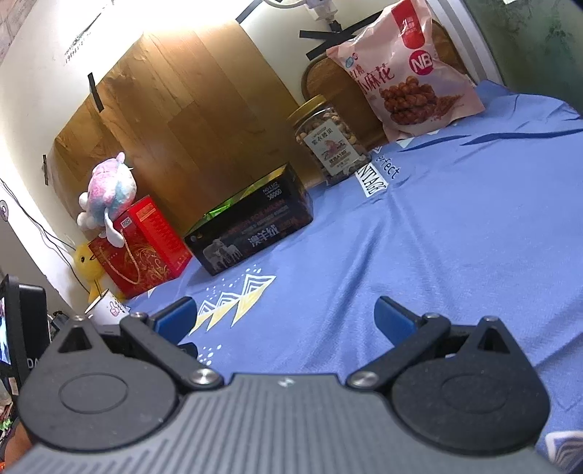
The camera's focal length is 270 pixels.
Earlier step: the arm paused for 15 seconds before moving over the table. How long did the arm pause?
15 seconds
Compute the depth of the nut jar at pixel (x=332, y=142) in camera coordinates.
Along the camera's viewing axis, the nut jar at pixel (x=332, y=142) is 17.8 in out.
Going by depth from the camera, is the spot at (x=74, y=125) the nearer one relative to the box at pixel (x=251, y=233)?
No
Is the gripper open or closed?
open
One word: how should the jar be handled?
carefully
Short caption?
Gripper over a blue-covered table
